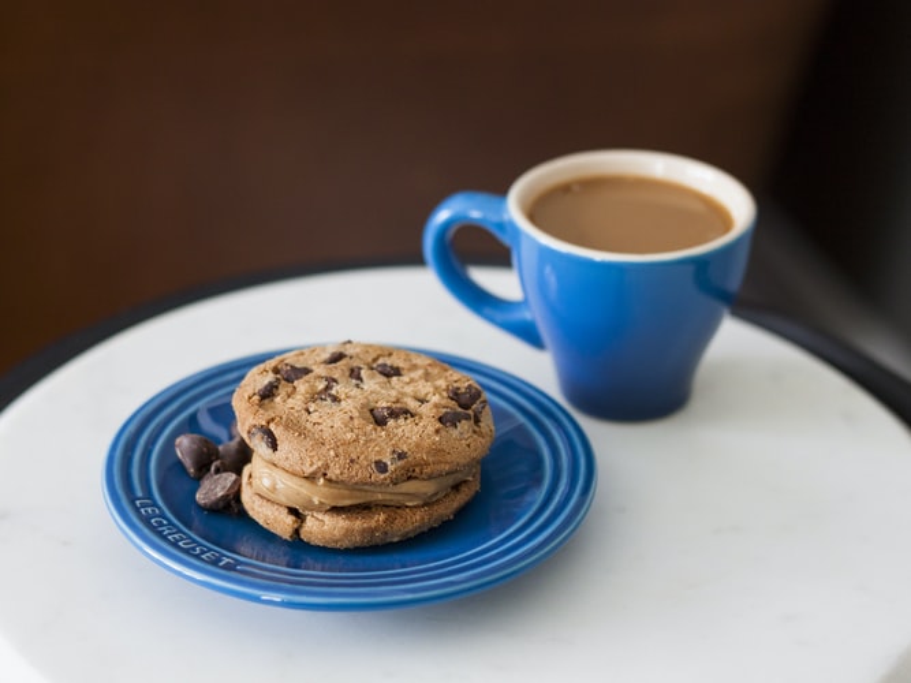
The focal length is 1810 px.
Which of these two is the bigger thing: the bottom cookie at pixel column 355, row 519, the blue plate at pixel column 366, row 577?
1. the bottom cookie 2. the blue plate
2. the blue plate
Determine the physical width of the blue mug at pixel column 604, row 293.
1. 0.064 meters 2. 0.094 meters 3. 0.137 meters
2. 0.094 meters
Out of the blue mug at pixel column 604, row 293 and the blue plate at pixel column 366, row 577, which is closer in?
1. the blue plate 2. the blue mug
1. the blue plate
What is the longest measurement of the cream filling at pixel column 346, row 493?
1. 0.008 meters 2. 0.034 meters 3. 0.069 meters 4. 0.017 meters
3. 0.069 meters
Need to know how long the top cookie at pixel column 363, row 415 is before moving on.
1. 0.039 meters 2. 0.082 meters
2. 0.082 meters
